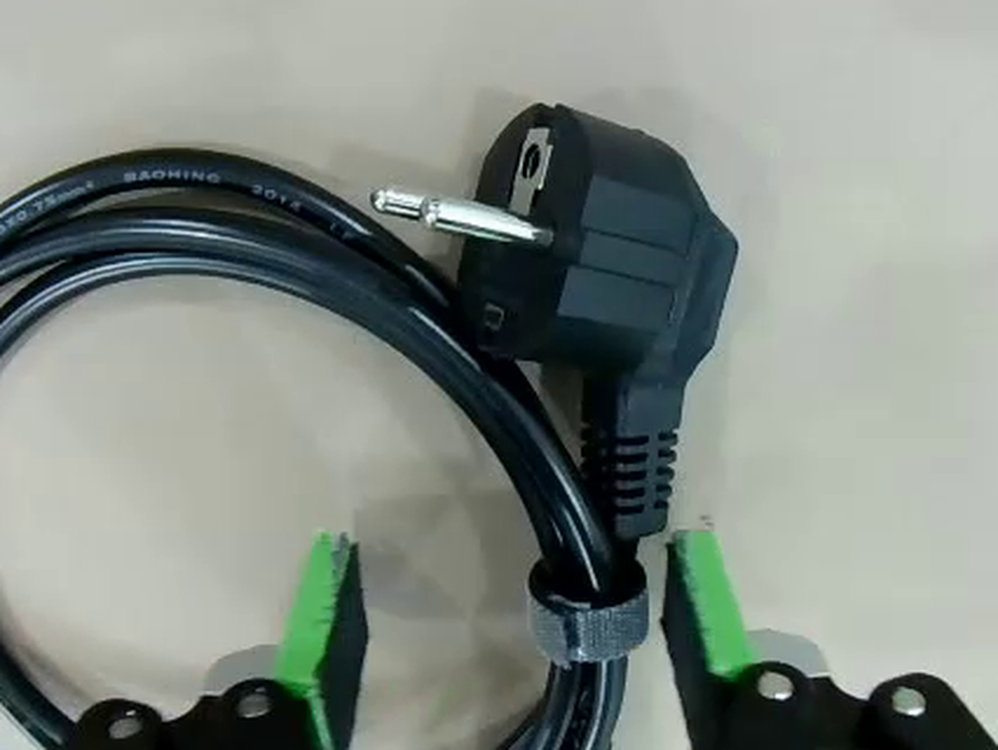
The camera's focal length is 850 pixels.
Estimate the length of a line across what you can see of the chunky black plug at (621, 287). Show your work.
Real size ≈ 3.5 cm
Edges: (523, 359), (716, 218)
Size in the image = √((716 − 523)² + (359 − 218)²) = 239 px
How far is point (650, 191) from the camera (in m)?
0.113
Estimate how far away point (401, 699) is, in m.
0.171
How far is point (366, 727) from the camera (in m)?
0.173
